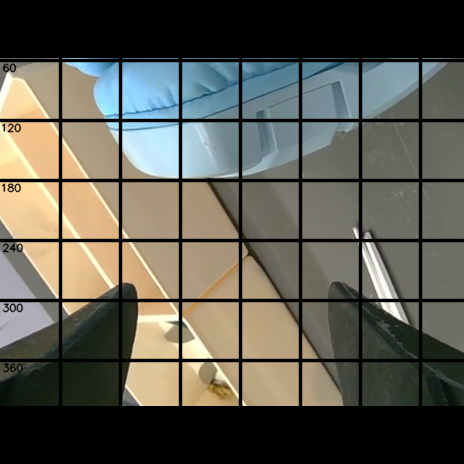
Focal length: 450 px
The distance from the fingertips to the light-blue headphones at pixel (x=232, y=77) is 2.6 inches.
